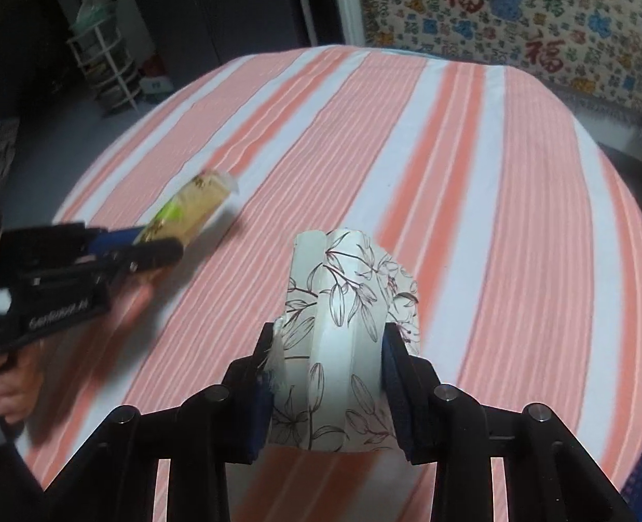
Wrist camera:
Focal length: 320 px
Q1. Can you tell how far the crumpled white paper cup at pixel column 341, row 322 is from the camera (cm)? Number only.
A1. 10.6

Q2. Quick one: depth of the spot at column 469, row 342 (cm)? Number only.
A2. 14.8

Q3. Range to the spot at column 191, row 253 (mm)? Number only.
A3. 219

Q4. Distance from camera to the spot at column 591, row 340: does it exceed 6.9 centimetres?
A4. yes

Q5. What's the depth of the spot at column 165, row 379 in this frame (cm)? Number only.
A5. 17.0

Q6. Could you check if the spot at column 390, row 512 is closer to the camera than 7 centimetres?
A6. no

